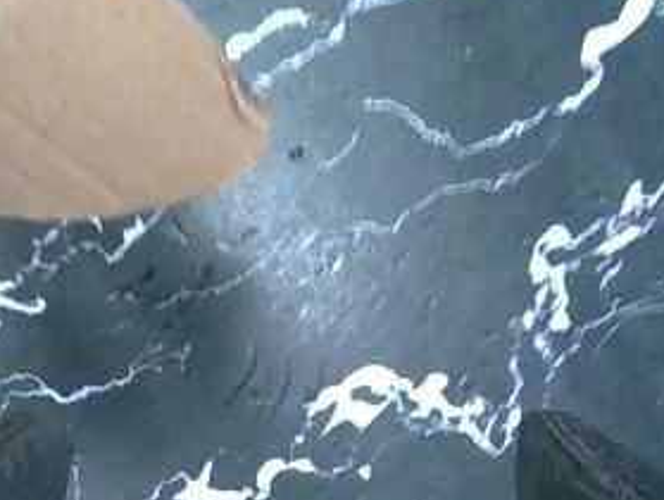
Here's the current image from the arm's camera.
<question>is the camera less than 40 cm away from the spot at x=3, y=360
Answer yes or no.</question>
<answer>Yes.</answer>
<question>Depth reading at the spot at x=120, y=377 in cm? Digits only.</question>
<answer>25.4</answer>
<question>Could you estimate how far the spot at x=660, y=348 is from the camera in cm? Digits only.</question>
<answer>29.6</answer>
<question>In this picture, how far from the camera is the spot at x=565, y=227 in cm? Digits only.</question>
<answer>28.3</answer>
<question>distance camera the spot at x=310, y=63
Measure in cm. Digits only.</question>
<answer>25.9</answer>
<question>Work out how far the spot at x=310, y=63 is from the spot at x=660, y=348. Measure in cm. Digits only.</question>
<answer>14.2</answer>
